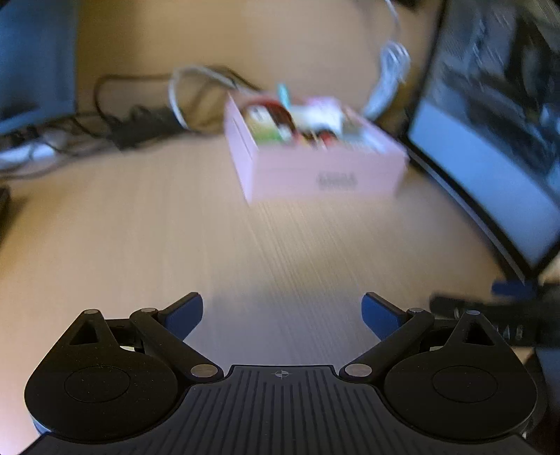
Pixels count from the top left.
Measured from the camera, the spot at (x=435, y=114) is 0.35 m away.
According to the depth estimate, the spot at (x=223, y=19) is 0.31 m from the camera.
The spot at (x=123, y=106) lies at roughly 0.38 m from the camera.
